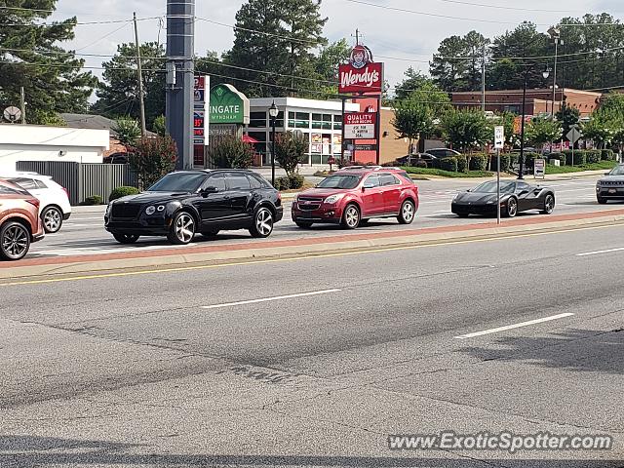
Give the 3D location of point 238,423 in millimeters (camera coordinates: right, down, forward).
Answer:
(-547, 1410, 7379)

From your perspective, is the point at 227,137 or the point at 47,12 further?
the point at 47,12

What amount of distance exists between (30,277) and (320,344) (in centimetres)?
674

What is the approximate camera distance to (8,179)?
25.4 metres

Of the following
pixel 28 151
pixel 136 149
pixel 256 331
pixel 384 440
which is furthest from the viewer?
pixel 28 151

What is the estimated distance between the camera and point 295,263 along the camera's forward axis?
18.2 metres

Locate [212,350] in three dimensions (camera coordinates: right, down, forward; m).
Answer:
(-1.02, 1.19, 10.12)

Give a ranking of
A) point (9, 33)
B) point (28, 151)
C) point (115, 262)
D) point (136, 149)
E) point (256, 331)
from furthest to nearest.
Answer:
point (9, 33) → point (28, 151) → point (136, 149) → point (115, 262) → point (256, 331)

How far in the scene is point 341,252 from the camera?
2075 centimetres

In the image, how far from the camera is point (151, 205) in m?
21.1

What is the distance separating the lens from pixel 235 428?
7.24 m

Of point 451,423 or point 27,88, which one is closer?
point 451,423

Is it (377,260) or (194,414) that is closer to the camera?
(194,414)

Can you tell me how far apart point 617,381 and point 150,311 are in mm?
5936

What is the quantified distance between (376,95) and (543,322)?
57.2 metres

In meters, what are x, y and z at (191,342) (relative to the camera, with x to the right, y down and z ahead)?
(-1.28, 1.15, 10.53)

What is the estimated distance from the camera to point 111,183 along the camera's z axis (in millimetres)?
47312

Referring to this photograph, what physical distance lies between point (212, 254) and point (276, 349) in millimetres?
8345

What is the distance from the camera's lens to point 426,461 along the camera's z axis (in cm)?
658

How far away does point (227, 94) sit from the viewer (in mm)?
72875

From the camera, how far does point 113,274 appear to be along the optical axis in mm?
16172

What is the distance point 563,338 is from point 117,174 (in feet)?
127

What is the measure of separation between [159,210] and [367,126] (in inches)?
1796
